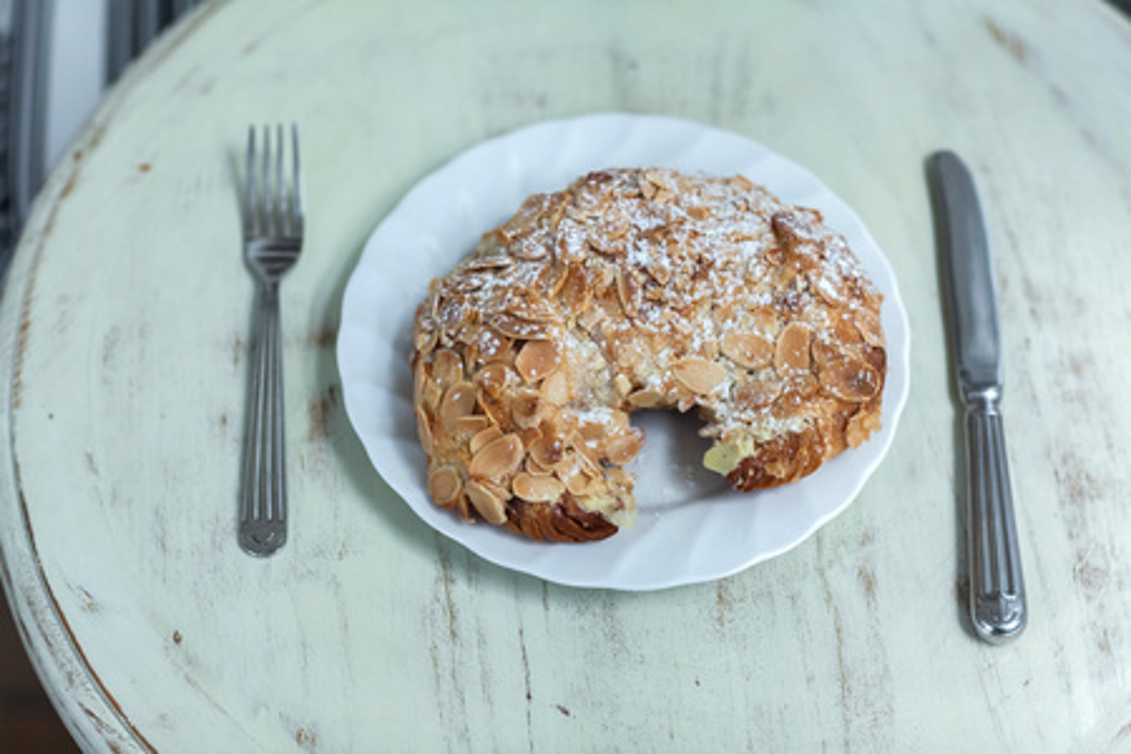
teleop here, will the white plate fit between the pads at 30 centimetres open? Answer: yes
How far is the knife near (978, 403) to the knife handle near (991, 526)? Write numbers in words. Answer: five centimetres
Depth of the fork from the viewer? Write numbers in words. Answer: sixty-four centimetres
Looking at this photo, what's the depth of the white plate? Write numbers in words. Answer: sixty-two centimetres
